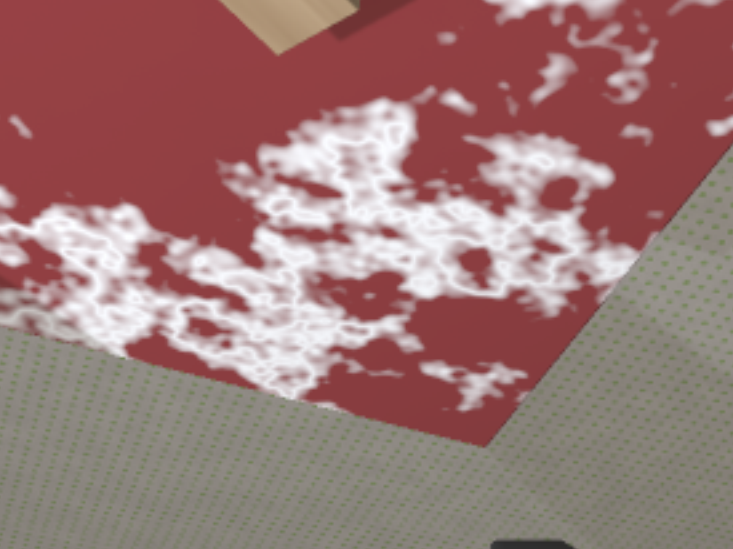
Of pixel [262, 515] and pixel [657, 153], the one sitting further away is pixel [262, 515].
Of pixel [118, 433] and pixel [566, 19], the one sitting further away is pixel [118, 433].
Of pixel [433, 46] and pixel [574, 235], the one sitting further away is pixel [574, 235].
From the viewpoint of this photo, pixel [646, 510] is 237.1 centimeters away.
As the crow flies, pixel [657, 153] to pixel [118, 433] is 198.5 centimeters.
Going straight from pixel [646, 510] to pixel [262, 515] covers 71.9 centimeters.
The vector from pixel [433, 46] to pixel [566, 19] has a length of 4.0 centimeters.
